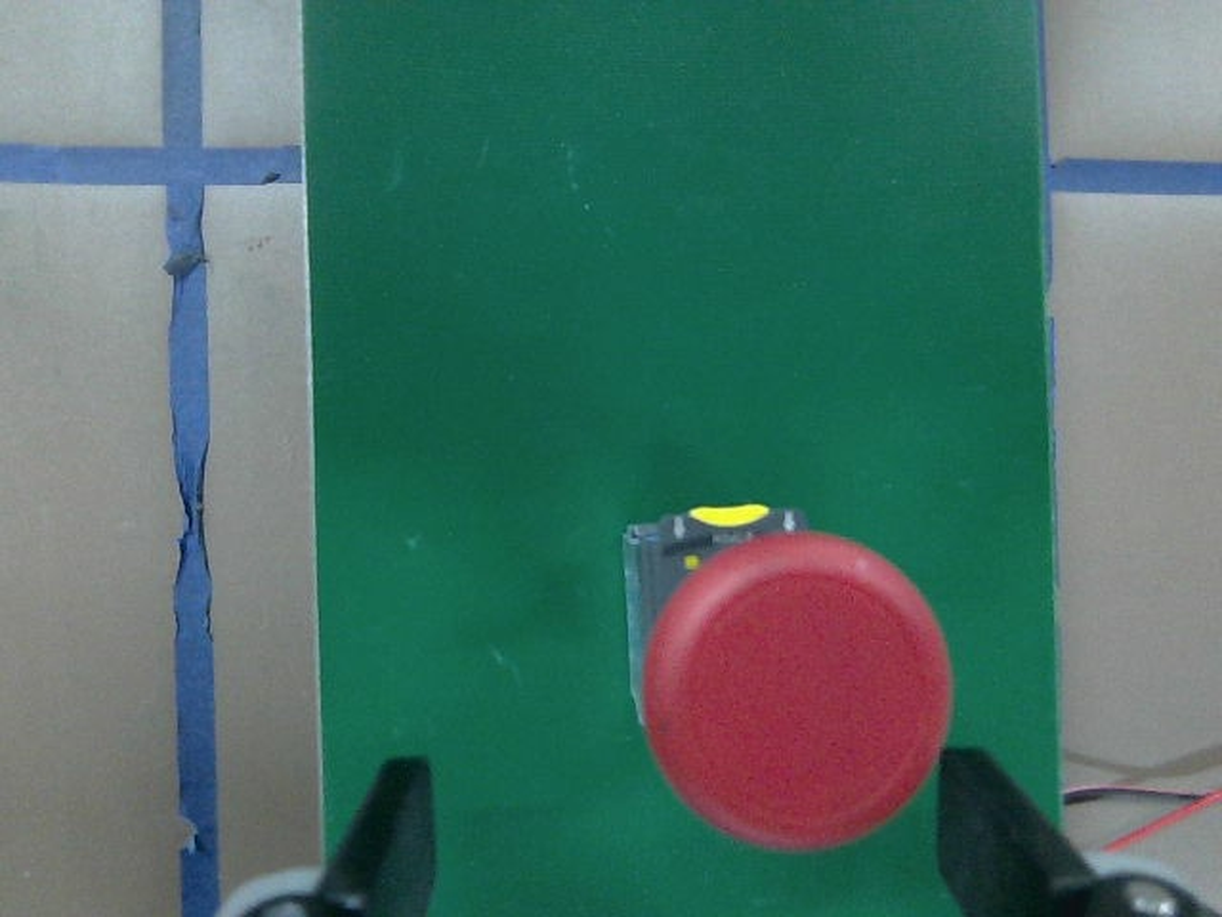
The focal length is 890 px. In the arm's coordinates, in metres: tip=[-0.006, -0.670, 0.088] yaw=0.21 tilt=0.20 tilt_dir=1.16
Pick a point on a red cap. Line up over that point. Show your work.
Red cap: at (797, 690)
Where the gripper would land: (680, 778)
Gap right in the picture: about 0.015 m
Gap up in the picture: about 0.020 m
Picture right, in the arm's axes = (cos(yaw), sin(yaw)) = (cos(0.21), sin(0.21)) = (0.978, 0.208)
Picture up, in the arm's axes = (-sin(yaw), cos(yaw)) = (-0.208, 0.978)
Move = gap right * picture right + gap up * picture up = 0.015 * (0.978, 0.208) + 0.020 * (-0.208, 0.978) = (0.011, 0.023) m
Goal = tip + move = (-0.006, -0.670) + (0.011, 0.023) = (0.005, -0.647) m
Distance to move = sqrt(0.011^2 + 0.023^2) = 0.025 m
Lined up to begin with (within 0.02 m)? 0.025 >= 0.02, so no
